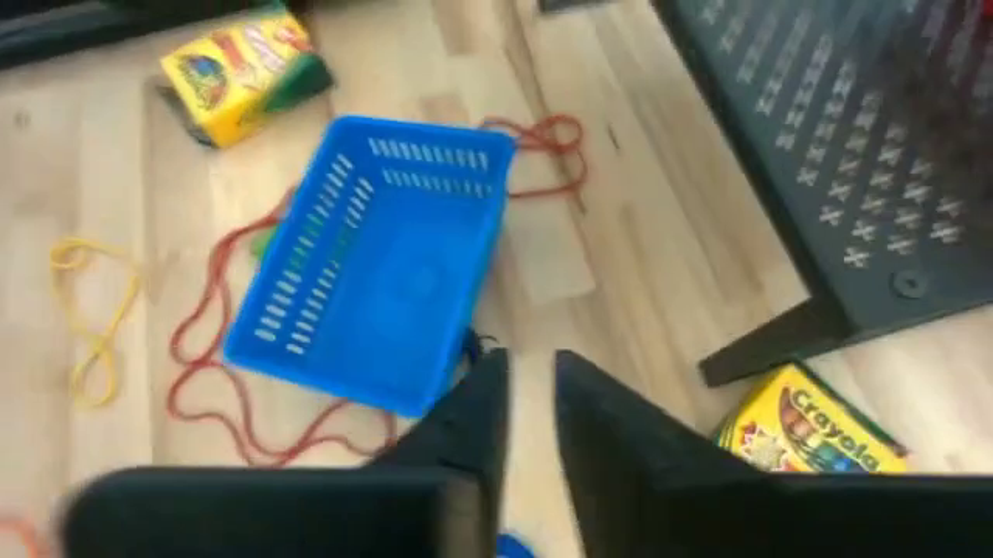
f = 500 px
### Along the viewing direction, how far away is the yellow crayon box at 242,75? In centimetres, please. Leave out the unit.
34.4

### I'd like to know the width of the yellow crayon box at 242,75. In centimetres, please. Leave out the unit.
7.5

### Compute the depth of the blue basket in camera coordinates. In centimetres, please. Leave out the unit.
30.5

